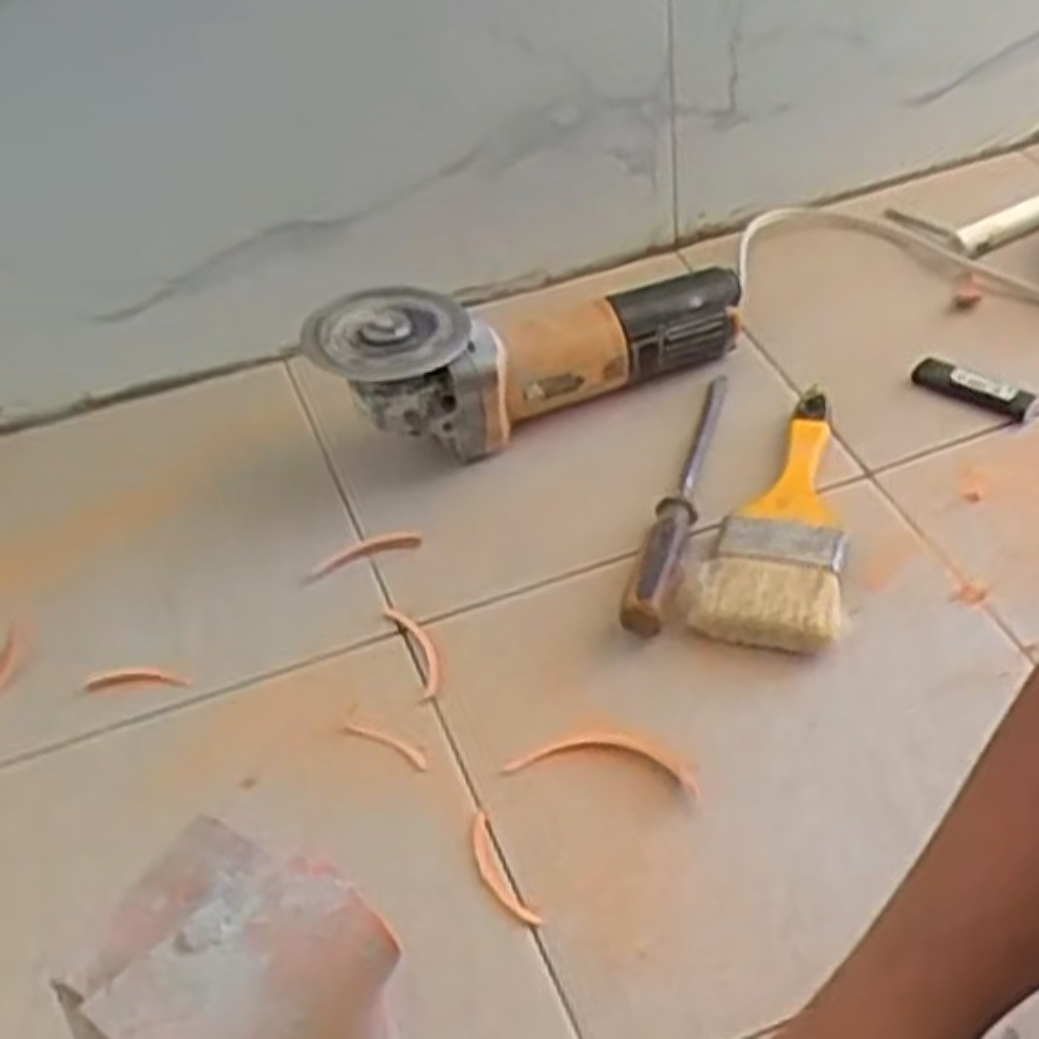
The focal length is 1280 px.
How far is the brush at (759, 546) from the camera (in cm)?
74.7
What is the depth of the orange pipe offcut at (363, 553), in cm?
77.2
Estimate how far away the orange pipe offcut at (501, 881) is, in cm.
61.0
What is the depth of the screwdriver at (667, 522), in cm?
76.3
